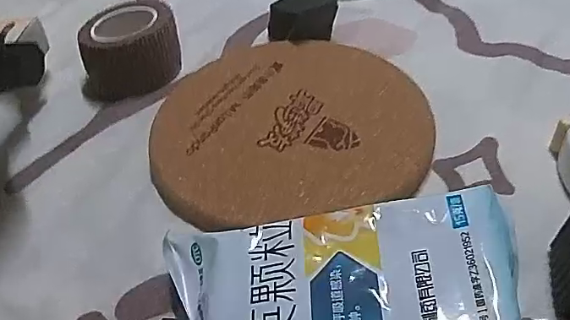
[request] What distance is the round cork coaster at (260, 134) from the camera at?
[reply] 16.7 centimetres
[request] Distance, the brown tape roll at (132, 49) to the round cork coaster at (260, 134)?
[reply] 6.6 centimetres
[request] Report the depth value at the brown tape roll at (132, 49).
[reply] 18.1 centimetres
